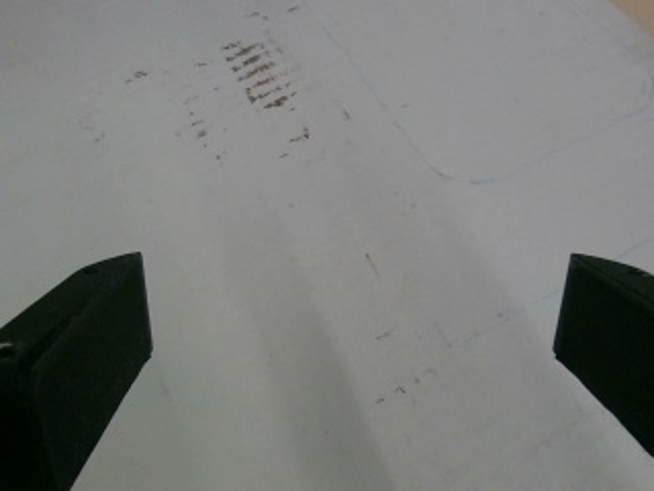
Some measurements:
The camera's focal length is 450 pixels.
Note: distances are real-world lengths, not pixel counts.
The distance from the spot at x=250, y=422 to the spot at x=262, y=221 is 10.9 cm.
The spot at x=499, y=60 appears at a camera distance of 31.4 cm.
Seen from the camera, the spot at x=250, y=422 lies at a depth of 21.0 cm.
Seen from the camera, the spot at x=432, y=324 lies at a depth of 23.2 cm.
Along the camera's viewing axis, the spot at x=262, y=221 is 25.7 cm out.
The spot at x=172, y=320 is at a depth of 23.2 cm.
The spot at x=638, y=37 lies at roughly 32.3 cm from the camera.
